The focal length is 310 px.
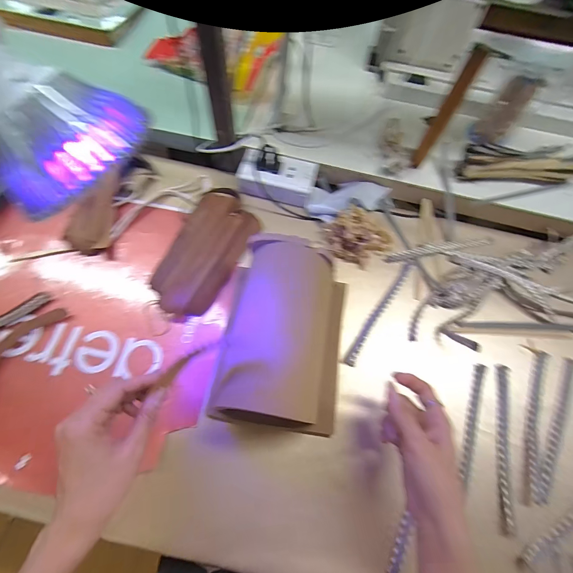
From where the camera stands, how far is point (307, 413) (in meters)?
0.365

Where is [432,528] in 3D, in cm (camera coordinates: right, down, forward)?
(12.6, 20.9, 26.4)

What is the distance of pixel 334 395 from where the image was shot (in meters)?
0.389

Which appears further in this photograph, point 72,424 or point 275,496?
point 275,496

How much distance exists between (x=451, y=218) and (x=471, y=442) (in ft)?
1.106

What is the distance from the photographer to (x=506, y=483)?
36.1 cm

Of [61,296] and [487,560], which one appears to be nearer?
[487,560]

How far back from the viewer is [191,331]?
1.398 feet

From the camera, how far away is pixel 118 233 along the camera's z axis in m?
0.477

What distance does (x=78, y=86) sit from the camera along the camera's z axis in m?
0.156

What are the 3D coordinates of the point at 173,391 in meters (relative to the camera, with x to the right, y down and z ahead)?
(-0.144, 0.133, 0.389)

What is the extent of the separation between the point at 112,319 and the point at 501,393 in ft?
1.767

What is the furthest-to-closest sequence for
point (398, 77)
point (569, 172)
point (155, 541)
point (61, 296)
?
1. point (398, 77)
2. point (569, 172)
3. point (61, 296)
4. point (155, 541)

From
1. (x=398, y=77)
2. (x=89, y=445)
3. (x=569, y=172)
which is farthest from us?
(x=398, y=77)

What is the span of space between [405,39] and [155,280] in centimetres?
63.3

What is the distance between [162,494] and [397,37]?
2.713 feet

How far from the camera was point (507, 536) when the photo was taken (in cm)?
34.0

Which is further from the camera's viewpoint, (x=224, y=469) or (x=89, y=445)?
(x=224, y=469)

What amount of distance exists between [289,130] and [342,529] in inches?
23.62

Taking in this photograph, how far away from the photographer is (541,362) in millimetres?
422

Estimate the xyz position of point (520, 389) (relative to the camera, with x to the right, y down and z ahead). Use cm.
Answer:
(31.1, 13.7, 40.7)

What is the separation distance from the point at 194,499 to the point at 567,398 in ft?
1.611

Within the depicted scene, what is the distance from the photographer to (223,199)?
473 millimetres
